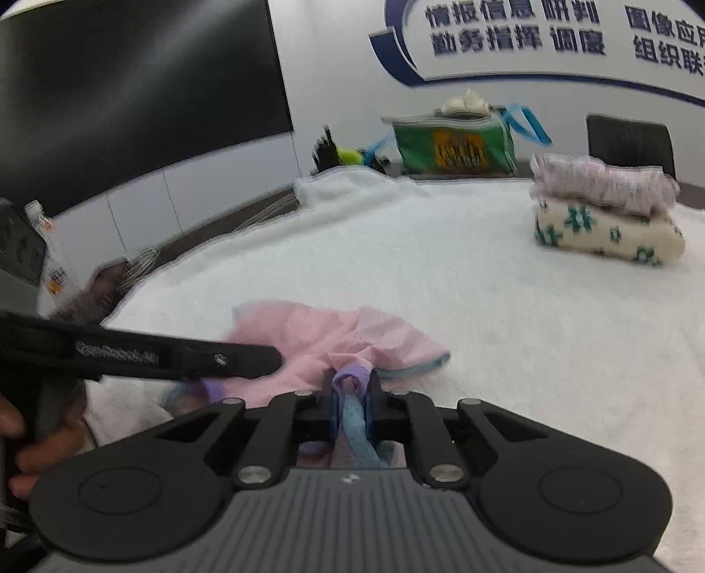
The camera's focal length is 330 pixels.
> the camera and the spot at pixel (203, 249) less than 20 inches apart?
Yes
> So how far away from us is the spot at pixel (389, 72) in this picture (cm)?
231.8 centimeters or so.
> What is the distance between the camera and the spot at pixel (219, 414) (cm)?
Roughly 8.2 centimeters.
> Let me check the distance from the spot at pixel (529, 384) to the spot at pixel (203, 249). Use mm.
Approximately 434 millimeters.
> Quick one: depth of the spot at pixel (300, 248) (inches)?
16.9 inches.
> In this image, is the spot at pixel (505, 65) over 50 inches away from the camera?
Yes
